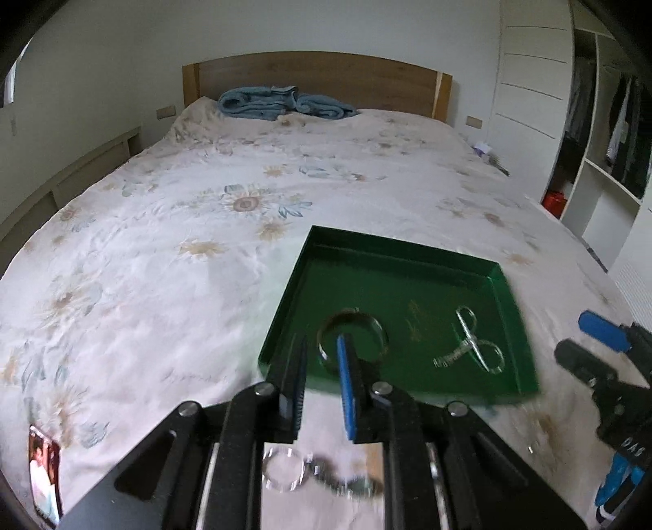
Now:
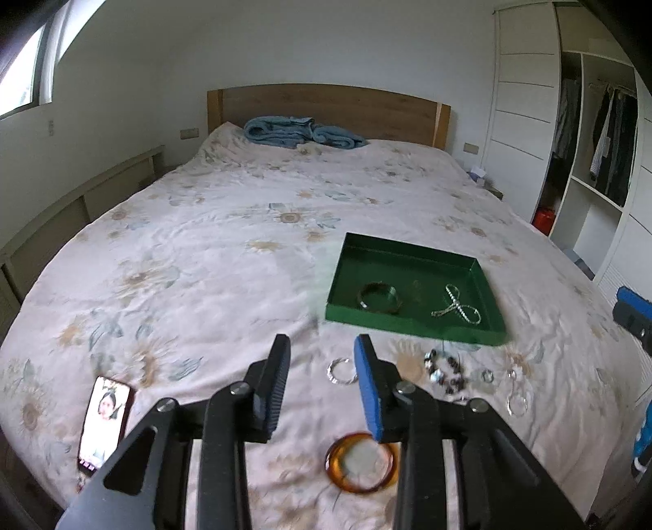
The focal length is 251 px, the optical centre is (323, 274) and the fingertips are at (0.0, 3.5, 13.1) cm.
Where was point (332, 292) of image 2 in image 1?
[277, 329]
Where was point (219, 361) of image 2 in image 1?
[124, 431]
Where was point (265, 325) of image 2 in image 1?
[178, 384]
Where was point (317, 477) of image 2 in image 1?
out of view
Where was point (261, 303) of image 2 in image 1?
[179, 346]
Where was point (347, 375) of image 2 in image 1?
[290, 475]
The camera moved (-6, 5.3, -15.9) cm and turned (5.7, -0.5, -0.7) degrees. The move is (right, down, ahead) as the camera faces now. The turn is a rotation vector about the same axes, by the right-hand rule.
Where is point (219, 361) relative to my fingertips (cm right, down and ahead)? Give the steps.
Same point in image 1: (124, 431)
Lens distortion: too large to triangulate
Estimated depth: about 29.4 cm
Right of the camera: about -13.5 cm
Down from the camera: about 11.3 cm
Offset = (right, down, depth) - fingertips = (-13.5, 11.3, 29.4) - (0.0, 3.5, 13.1) = (-13.5, 7.8, 16.3) cm
Between the fingers? no
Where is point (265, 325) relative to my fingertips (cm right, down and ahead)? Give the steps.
Same point in image 1: (178, 384)
Lens distortion: too large to triangulate
Estimated depth: about 34.9 cm
Right of the camera: about -8.3 cm
Down from the camera: about 7.3 cm
Offset = (right, down, depth) - fingertips = (-8.3, 7.3, 34.9) - (0.0, 3.5, 13.1) = (-8.3, 3.8, 21.8) cm
Between the fingers? no
